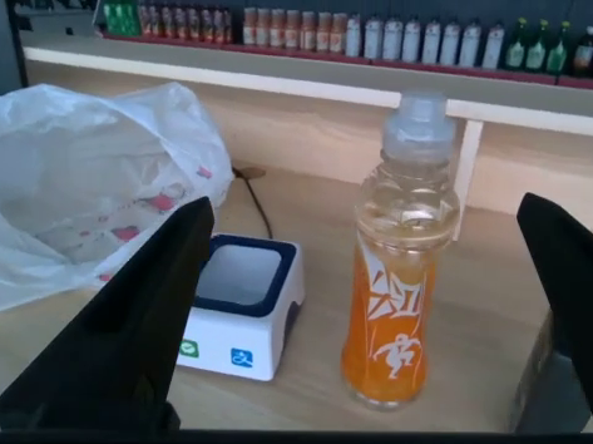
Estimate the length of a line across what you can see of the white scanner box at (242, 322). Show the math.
Actual size ≈ 12.2 cm
Edge pixels: (228, 373), (265, 240)
Size in pixels = √((265 − 228)² + (373 − 240)²) = 138 px
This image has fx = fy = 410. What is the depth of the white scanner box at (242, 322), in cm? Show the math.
Distance from the camera = focal length × actual size / size in pixels = 410 × 12.2 / 138 = 36.2 cm
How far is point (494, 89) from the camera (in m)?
0.492
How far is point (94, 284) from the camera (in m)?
0.420
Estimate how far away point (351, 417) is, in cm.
31.6
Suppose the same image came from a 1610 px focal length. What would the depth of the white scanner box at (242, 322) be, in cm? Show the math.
Distance from the camera = focal length × actual size / size in pixels = 1610 × 12.2 / 138 = 142.3 cm
